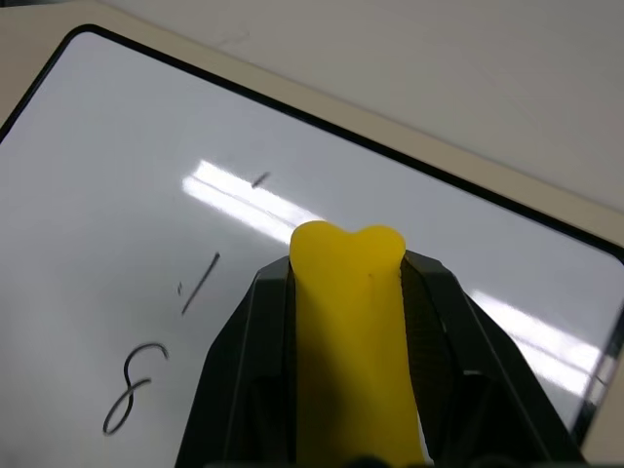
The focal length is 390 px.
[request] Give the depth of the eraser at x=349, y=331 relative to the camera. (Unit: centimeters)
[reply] About 9.0 cm.
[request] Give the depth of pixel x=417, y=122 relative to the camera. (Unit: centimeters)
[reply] About 17.1 cm.
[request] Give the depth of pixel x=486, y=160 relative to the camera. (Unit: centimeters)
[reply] About 15.8 cm.
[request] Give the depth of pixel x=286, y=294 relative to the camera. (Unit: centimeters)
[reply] About 7.6 cm.
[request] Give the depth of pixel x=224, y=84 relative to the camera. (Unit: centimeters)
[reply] About 18.9 cm.
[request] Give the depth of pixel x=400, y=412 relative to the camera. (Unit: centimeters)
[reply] About 8.4 cm.
